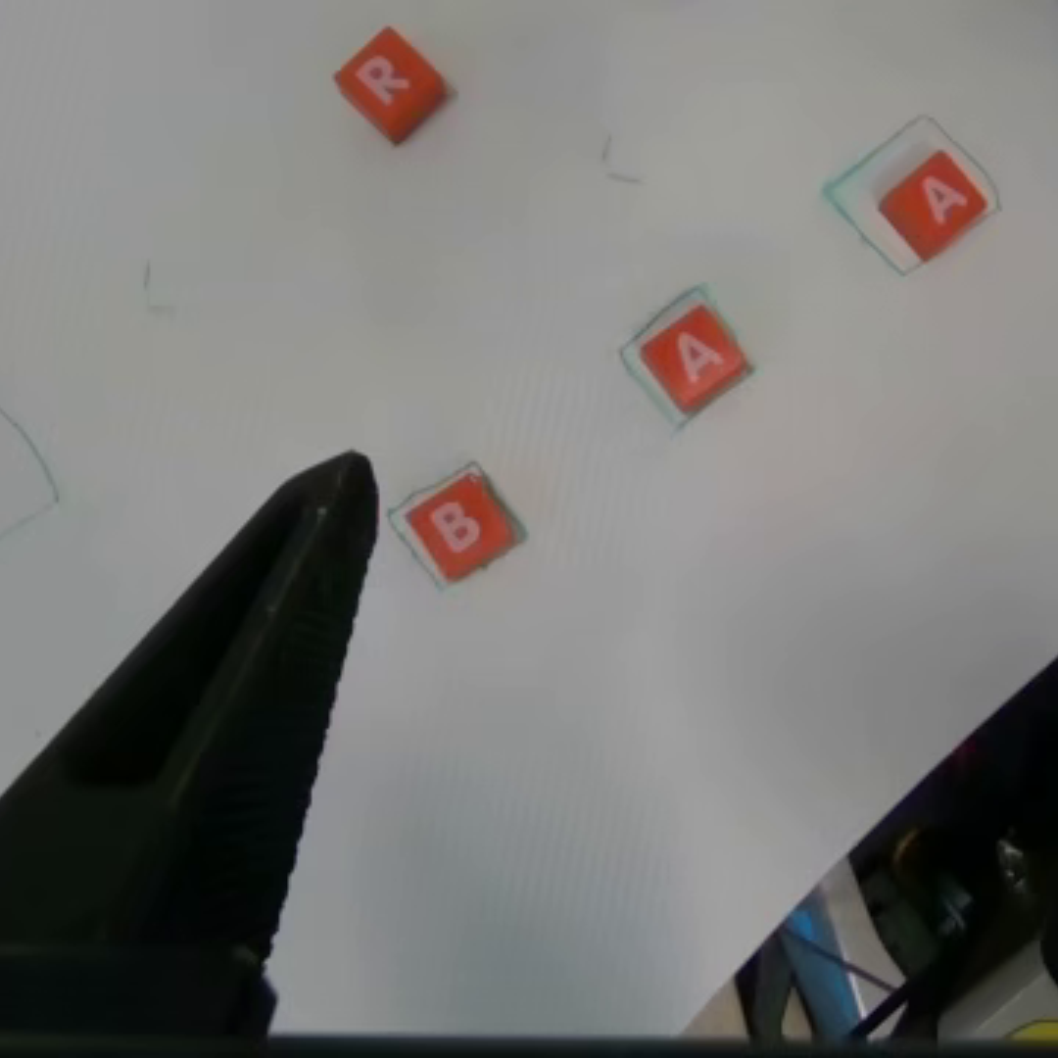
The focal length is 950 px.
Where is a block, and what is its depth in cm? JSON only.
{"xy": [392, 86], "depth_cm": 35.9}
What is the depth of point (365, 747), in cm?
35.8
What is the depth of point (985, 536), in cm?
38.2
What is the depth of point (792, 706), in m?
0.371
